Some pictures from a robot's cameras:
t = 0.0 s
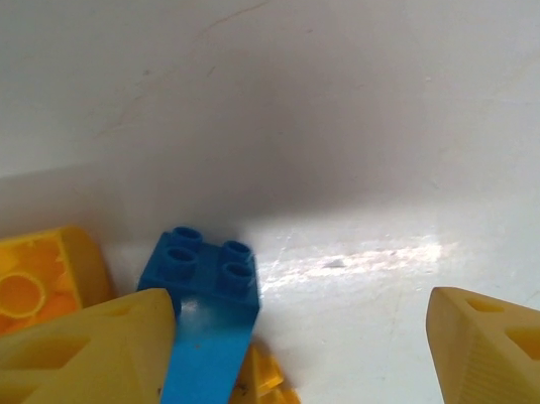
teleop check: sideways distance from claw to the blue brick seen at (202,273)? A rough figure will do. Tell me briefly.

About 3 centimetres to the left, I think.

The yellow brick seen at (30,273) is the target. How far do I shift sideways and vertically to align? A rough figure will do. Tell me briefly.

Approximately 7 centimetres to the left and 0 centimetres up.

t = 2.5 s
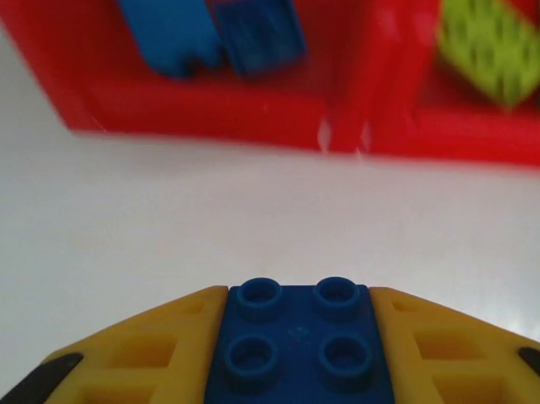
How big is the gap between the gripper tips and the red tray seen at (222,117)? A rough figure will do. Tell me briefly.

approx 8 centimetres

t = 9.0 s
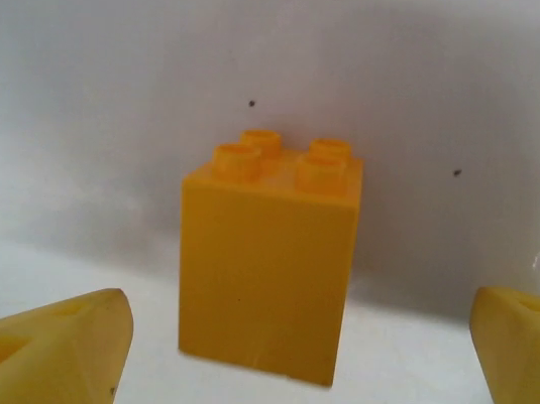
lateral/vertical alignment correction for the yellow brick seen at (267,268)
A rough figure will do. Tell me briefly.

Go 1 centimetre to the left and 2 centimetres up.

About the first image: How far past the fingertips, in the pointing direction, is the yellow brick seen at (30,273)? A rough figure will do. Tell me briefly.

Looks like 1 centimetre.

